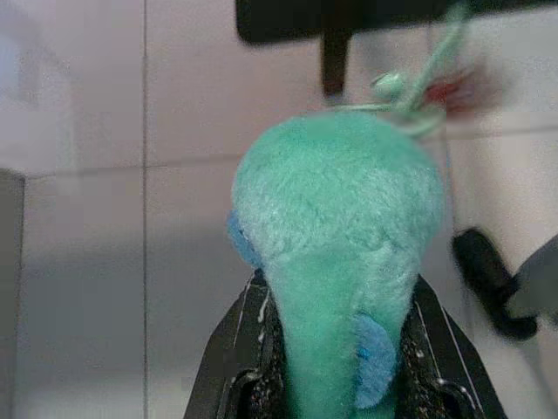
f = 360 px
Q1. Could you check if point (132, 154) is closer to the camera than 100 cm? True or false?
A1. true

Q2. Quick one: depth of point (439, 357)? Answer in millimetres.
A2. 69 mm

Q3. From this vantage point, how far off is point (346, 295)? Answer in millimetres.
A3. 68 mm

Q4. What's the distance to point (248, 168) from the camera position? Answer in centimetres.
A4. 8.8 cm

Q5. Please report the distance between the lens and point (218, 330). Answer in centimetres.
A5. 8.1 cm

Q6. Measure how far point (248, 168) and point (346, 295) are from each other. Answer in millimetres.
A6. 39 mm

